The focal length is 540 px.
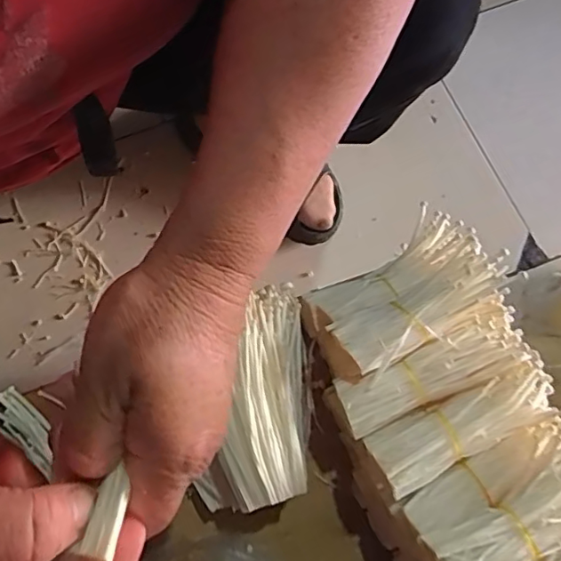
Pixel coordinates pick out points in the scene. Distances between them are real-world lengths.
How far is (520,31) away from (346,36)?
32.85 inches

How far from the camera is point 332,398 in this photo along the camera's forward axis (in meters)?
0.413

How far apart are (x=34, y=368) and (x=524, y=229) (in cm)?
66.4

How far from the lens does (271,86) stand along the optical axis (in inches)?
8.48

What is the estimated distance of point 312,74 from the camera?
21.7 cm

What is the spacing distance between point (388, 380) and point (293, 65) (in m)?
0.220

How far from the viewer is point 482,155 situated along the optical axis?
79.7 centimetres

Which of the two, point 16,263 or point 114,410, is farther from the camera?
point 16,263

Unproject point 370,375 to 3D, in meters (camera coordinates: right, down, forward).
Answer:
(0.052, 0.055, 0.367)

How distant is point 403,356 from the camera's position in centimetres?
37.1

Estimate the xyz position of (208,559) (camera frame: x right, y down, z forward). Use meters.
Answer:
(-0.050, 0.171, 0.374)

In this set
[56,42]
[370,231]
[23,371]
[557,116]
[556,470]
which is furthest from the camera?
[557,116]

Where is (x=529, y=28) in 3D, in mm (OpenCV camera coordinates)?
(402, -420, 897)

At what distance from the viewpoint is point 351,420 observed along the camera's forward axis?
0.366 m

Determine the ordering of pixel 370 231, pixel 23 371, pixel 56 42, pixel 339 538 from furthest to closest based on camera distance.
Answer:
1. pixel 370 231
2. pixel 23 371
3. pixel 339 538
4. pixel 56 42

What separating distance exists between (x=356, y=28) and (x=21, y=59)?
0.142 meters

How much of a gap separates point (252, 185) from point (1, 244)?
1.802 feet

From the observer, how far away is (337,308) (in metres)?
0.393

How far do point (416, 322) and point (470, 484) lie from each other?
0.096 metres

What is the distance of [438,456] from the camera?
1.200 ft

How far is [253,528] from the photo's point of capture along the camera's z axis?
0.406 metres

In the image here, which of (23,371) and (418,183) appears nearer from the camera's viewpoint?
(23,371)

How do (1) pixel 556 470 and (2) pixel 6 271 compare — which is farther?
(2) pixel 6 271
